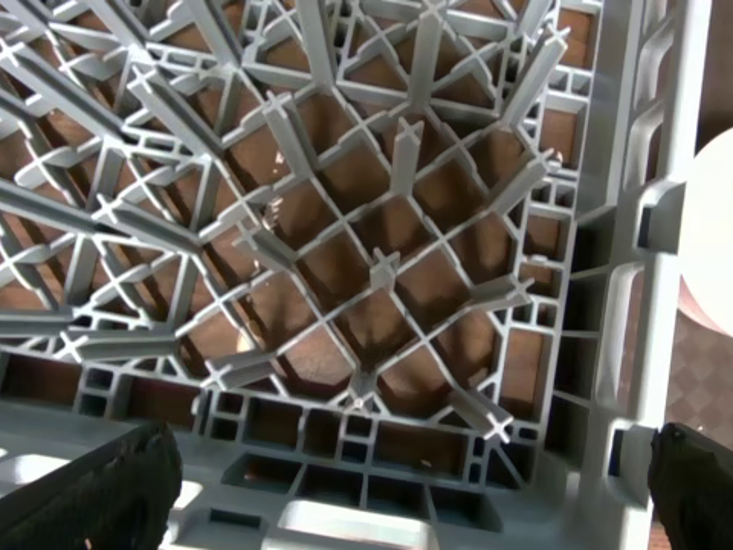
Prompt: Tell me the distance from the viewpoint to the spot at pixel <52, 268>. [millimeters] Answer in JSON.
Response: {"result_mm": 282}

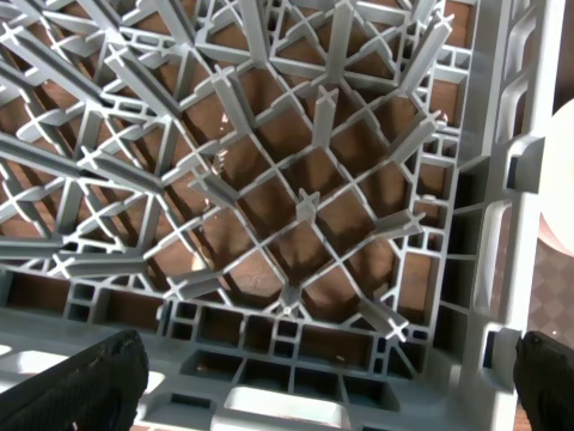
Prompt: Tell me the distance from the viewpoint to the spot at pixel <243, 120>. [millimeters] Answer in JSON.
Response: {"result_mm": 249}

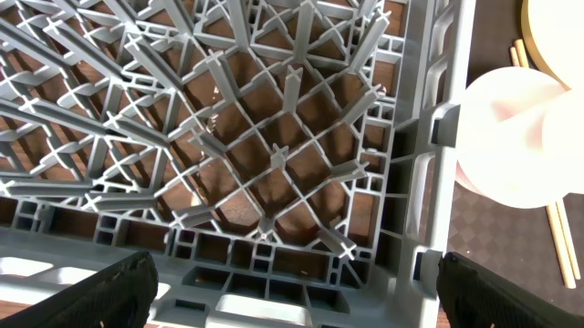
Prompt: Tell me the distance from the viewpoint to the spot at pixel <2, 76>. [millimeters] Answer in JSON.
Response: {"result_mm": 265}

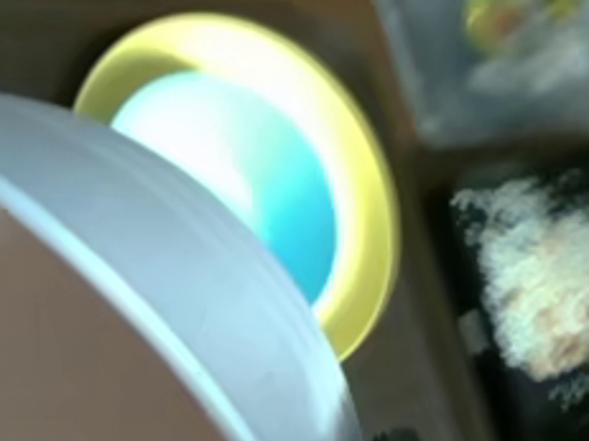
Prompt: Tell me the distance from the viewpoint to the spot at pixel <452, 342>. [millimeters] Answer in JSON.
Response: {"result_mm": 472}

